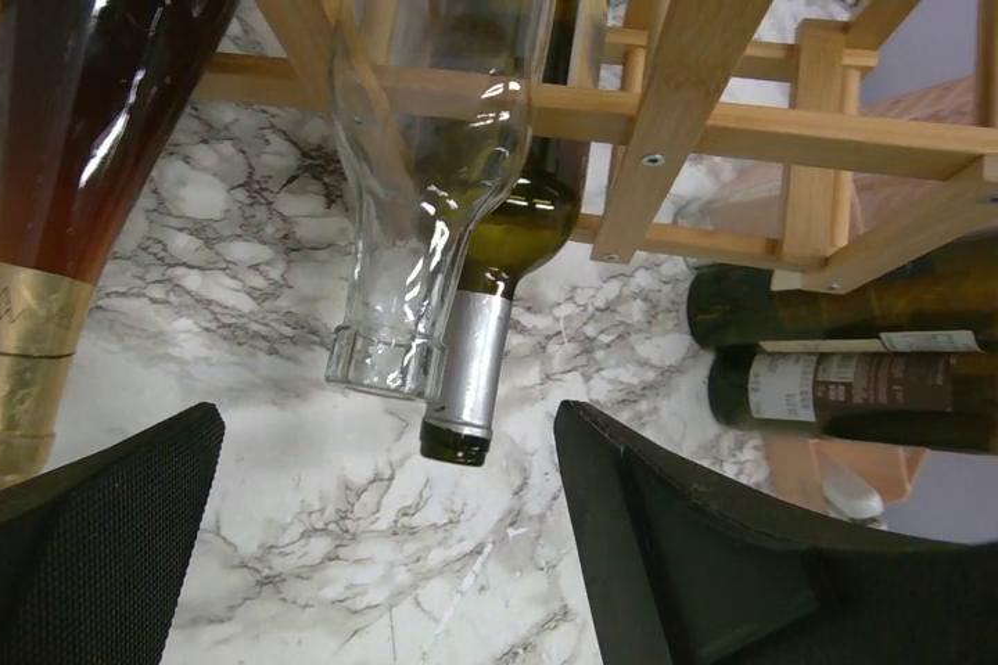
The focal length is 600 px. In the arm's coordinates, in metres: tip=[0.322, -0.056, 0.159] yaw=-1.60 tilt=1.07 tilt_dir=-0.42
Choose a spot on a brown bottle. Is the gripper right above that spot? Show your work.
Brown bottle: pixel (65, 151)
Spot straight below the gripper: (213, 403)
Gap right in the image ≈ -0.067 m
Gap up in the image ≈ 0.072 m
Image right, in the arm's axes = (cos(yaw), sin(yaw)) = (cos(-1.60), sin(-1.60)) = (-0.029, -1.000)
Image up, in the arm's axes = (-sin(yaw), cos(yaw)) = (1.000, -0.029)
Move = gap right × image right + gap up × image up = -0.067 × (-0.029, -1.000) + 0.072 × (1.000, -0.029) = (0.074, 0.065) m
New position = tip + move = (0.322, -0.056) + (0.074, 0.065) = (0.396, 0.009) m
Distance to move = √(0.074² + 0.065²) = 0.098 m
Lined up (within 0.02 m)? 0.098 ≥ 0.02, so no
